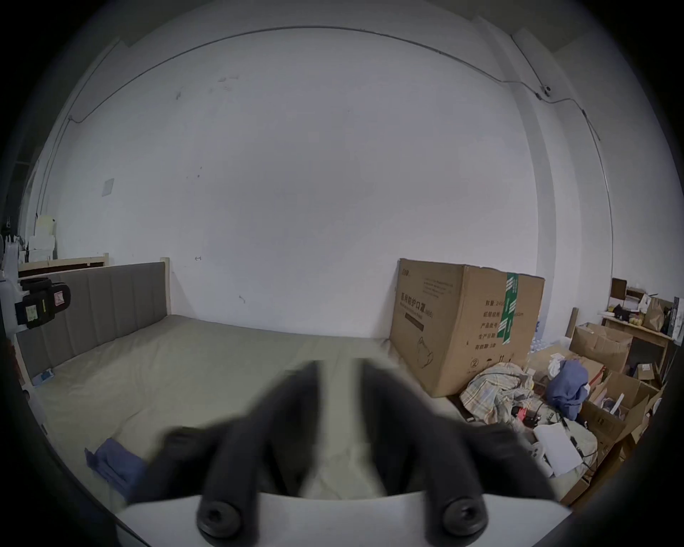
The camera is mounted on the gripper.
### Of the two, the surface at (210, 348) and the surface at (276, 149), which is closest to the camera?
the surface at (210, 348)

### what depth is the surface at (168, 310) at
101.8 cm

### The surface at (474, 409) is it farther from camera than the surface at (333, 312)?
nope

